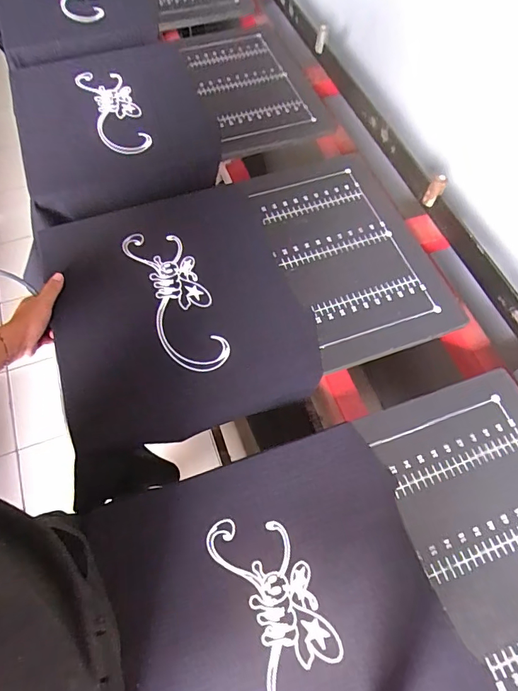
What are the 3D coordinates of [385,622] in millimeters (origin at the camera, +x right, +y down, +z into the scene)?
(142, 311, 488)

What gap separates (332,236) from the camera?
737mm

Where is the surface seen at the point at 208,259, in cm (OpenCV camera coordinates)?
(-8.5, -14.5, 73.5)

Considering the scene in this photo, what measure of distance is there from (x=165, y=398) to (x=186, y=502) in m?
0.148

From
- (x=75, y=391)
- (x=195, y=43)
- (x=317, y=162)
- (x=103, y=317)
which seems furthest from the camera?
(x=195, y=43)

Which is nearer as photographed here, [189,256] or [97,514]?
[97,514]

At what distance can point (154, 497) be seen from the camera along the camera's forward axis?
21.10 inches

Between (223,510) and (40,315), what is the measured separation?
15.25 inches

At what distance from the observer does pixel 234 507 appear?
53.1 cm

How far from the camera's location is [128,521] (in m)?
0.524

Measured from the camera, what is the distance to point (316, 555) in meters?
0.513

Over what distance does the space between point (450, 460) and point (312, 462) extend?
17.8cm

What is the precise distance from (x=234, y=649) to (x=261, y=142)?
0.854 meters

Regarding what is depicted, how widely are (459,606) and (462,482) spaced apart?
0.138m

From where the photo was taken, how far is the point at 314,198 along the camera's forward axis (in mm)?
782

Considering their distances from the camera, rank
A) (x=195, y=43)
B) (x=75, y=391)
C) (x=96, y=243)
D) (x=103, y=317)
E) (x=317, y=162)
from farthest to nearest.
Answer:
(x=195, y=43)
(x=317, y=162)
(x=96, y=243)
(x=103, y=317)
(x=75, y=391)

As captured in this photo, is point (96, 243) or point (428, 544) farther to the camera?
point (96, 243)

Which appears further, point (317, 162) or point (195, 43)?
point (195, 43)

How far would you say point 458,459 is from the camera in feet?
1.850

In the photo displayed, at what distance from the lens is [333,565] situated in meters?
0.511

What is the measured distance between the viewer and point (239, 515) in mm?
528

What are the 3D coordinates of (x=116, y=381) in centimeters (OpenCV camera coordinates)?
(-20.5, 5.1, 62.5)

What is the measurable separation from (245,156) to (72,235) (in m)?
0.377
